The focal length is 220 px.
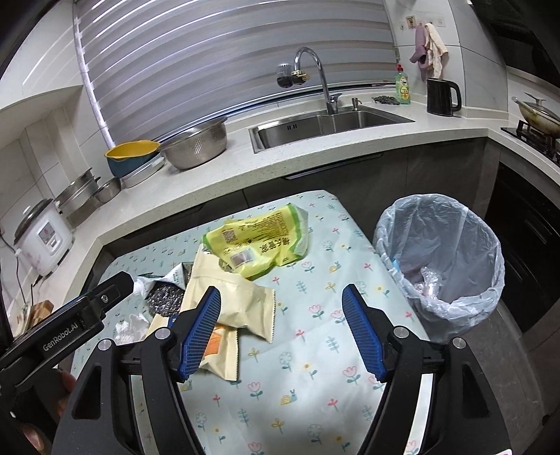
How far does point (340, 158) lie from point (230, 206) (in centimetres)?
31.3

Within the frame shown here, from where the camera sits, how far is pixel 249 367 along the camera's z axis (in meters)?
0.23

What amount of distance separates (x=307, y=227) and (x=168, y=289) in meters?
0.24

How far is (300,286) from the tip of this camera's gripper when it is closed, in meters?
0.18

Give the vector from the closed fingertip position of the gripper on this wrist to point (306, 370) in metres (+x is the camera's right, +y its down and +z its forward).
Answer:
(0.027, 0.114, 0.081)

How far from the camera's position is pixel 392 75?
2.889ft

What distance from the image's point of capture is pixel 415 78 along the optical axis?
76.5 cm

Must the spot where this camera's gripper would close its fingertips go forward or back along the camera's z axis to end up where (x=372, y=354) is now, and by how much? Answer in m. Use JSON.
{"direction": "back", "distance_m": 0.059}

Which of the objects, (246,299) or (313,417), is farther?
(246,299)

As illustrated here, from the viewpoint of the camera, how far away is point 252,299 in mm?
256

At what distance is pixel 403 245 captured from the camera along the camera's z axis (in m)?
0.43

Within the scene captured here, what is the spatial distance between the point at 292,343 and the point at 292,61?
112.8 centimetres

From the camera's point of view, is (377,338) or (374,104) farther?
(374,104)

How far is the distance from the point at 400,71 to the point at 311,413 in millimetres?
1281

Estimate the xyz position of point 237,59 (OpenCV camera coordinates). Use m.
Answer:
(-0.207, -0.825, 0.755)

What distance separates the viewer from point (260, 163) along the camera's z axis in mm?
519

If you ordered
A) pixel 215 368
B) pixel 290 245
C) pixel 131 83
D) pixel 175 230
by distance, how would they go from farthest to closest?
1. pixel 131 83
2. pixel 175 230
3. pixel 290 245
4. pixel 215 368

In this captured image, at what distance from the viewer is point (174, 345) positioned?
70mm

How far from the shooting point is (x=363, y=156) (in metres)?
0.53

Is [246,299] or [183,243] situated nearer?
[246,299]

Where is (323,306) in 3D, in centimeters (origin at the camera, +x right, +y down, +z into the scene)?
(5.5, 9.2, 26.8)

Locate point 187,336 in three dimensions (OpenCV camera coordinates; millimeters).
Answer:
(-38, 40, 74)

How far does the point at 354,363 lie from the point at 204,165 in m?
0.66

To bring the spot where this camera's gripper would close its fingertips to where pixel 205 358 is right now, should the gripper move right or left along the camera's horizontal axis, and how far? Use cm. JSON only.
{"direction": "left", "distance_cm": 8.7}

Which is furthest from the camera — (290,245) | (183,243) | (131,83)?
(131,83)

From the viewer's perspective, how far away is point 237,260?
32.6 cm

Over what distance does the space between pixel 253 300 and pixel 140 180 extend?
832mm
